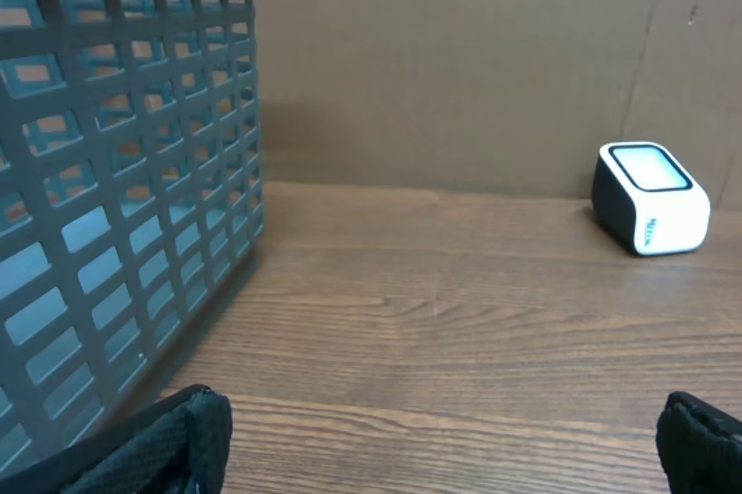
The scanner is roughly 12cm across.
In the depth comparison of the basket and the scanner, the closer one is the basket.
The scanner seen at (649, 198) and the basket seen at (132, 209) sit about 44cm from each other.
